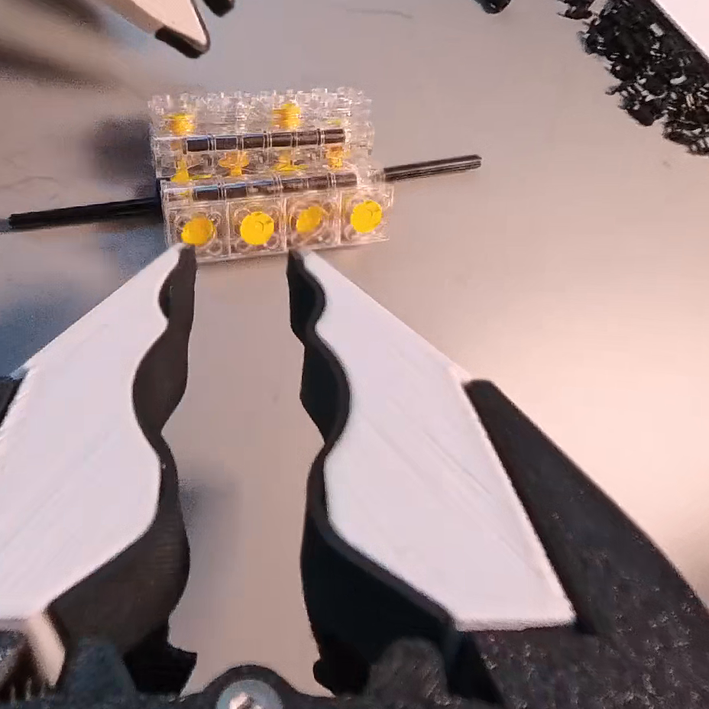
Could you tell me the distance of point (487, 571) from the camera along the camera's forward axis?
7.3cm

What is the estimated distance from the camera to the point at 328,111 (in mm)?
185

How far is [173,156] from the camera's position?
168 mm

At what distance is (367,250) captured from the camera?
199mm

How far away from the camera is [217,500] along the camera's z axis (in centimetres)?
16.7

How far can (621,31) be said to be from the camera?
250 millimetres

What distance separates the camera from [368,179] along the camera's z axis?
0.18 metres

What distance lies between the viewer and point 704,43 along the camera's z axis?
25.9 centimetres
